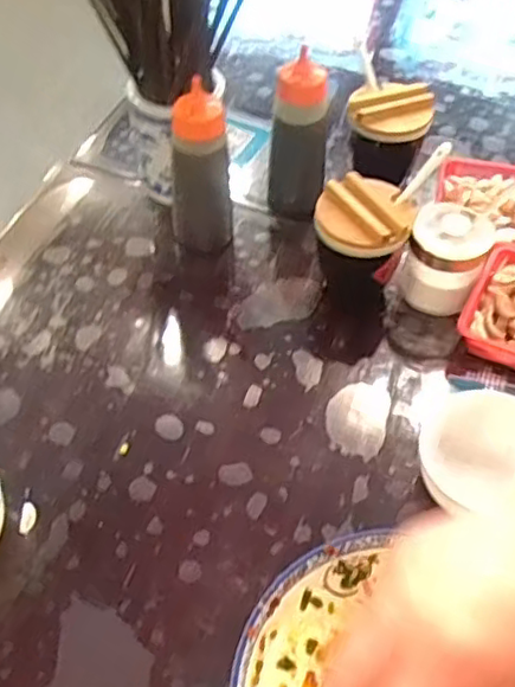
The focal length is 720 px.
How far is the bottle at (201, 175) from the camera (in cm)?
72.0
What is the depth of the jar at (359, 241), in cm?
71.2
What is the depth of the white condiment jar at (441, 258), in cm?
70.7
